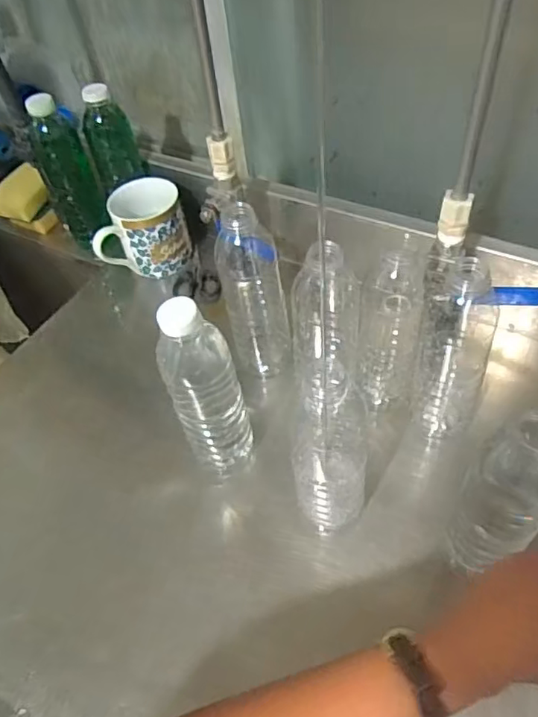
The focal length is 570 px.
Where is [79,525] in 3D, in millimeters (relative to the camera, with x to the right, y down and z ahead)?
(-199, 176, 595)

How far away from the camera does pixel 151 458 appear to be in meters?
0.609

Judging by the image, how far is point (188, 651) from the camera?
1.569 ft

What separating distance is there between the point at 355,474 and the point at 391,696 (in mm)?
230

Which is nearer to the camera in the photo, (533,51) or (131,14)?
(533,51)

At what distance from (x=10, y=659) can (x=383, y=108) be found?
69.8cm

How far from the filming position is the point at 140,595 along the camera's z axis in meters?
0.524

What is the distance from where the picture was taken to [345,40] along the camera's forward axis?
0.648m

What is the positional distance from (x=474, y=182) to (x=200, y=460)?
43.9cm

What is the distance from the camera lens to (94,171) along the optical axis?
2.427 feet

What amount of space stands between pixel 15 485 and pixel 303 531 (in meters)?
0.327

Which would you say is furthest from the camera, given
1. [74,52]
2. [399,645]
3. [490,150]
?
[74,52]

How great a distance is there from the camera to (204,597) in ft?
1.666

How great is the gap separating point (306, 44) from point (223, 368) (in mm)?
415

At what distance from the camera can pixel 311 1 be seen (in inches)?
24.66

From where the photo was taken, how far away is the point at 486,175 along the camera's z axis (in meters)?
0.637

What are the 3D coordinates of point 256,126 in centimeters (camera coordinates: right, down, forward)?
(-1.6, -30.8, 75.4)

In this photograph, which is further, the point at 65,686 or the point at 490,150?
the point at 490,150

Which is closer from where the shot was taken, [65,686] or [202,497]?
[65,686]

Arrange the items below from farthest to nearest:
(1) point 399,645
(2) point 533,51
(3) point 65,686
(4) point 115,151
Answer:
(4) point 115,151 → (2) point 533,51 → (3) point 65,686 → (1) point 399,645

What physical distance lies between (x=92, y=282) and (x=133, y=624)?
0.432m

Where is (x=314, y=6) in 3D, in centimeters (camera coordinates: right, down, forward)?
(5.1, -39.0, 62.8)

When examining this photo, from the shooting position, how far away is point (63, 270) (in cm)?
92.0
